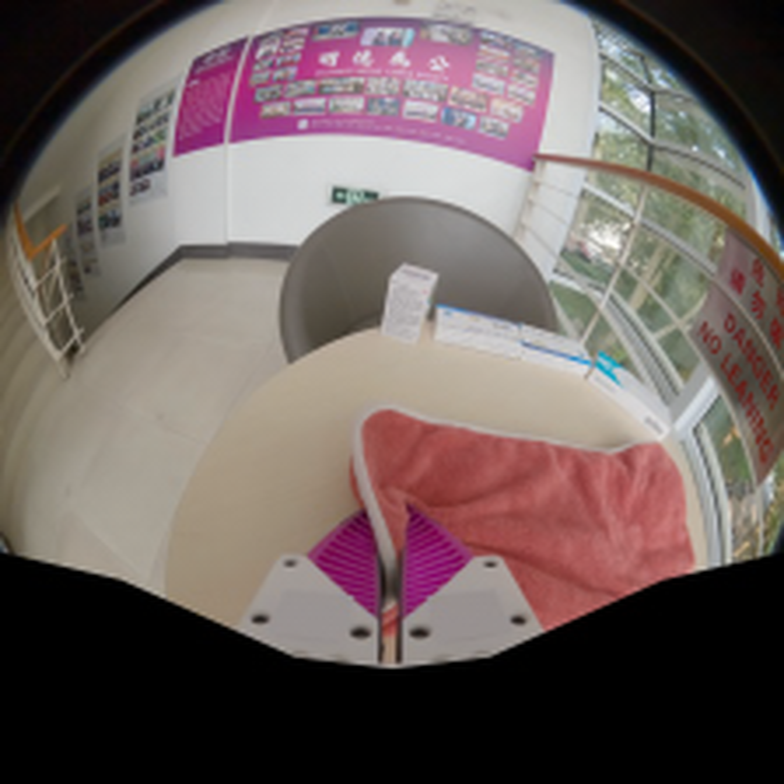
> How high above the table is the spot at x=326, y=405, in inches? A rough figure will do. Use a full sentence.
The spot at x=326, y=405 is 0 inches above the table.
